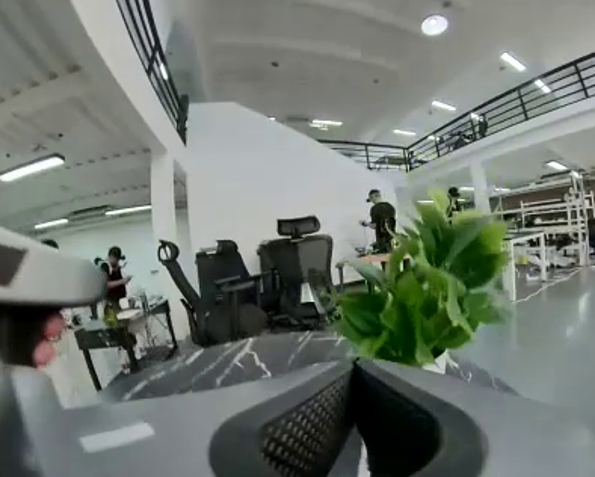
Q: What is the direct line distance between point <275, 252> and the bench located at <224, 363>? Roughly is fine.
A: 4 ft
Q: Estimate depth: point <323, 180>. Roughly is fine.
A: 14 ft
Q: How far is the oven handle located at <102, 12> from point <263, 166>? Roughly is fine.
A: Not in view
